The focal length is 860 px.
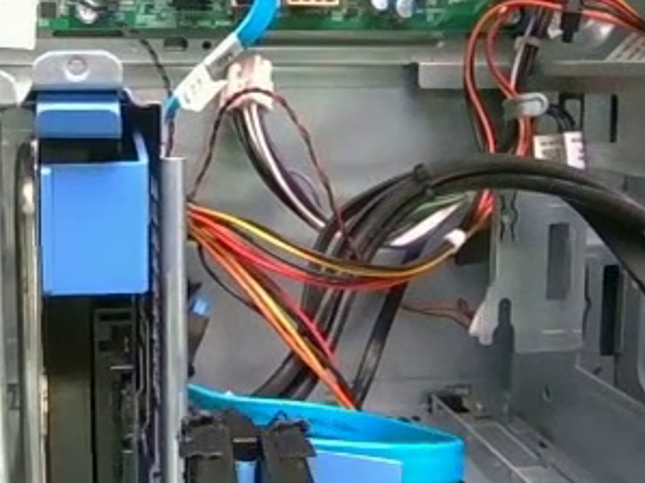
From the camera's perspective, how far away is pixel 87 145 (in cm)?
16.1

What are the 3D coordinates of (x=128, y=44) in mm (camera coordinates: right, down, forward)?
(-69, -71, 296)

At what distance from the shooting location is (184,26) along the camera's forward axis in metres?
0.29

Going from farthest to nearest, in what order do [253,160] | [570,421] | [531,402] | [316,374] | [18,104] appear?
[531,402]
[570,421]
[253,160]
[316,374]
[18,104]

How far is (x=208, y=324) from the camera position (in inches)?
12.49

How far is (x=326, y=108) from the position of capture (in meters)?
0.33

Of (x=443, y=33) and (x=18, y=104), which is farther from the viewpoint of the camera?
(x=443, y=33)

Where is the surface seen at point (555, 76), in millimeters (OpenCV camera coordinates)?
(79, -57, 306)

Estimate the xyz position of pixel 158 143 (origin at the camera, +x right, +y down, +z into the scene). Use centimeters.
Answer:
(-3.4, -2.0, 17.3)

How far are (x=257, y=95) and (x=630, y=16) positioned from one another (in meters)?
0.13

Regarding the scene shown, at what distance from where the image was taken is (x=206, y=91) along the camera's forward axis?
0.824 feet

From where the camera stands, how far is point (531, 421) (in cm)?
34.9

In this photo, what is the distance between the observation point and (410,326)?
1.169 ft

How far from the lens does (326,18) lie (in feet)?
1.01

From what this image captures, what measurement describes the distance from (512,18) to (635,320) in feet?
0.38

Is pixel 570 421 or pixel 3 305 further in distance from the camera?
pixel 570 421

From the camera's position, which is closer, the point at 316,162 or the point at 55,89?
the point at 55,89

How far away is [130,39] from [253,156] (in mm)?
61

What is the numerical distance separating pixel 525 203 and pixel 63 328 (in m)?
0.18

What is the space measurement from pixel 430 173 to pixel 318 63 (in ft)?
0.22

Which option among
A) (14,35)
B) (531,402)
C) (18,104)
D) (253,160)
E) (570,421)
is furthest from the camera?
(531,402)

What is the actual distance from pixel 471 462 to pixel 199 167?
0.14 meters

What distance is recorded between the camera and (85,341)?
0.562ft
